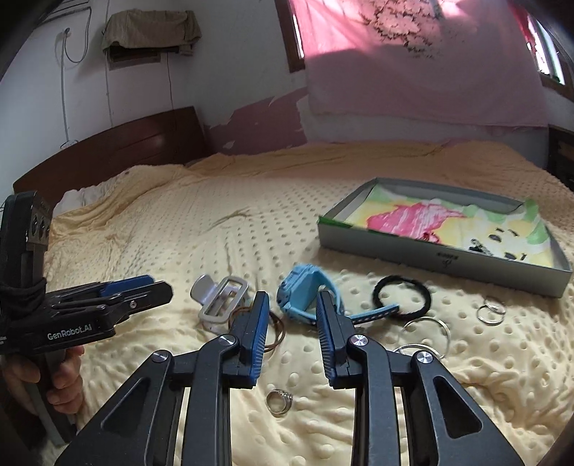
The camera's distance to the spot at pixel (262, 114) comes out to 129.5 centimeters.
From where the picture was taken, the spot at pixel (209, 221) is about 45.8 centimeters away.
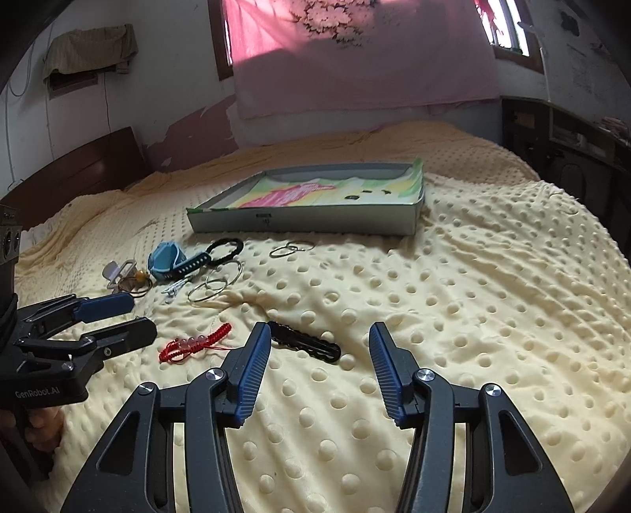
The camera's distance to the spot at pixel (316, 251) comes out to 23.4 centimeters.
From where the picture was taken, the spot at pixel (135, 375) is about 13.8 centimeters away.
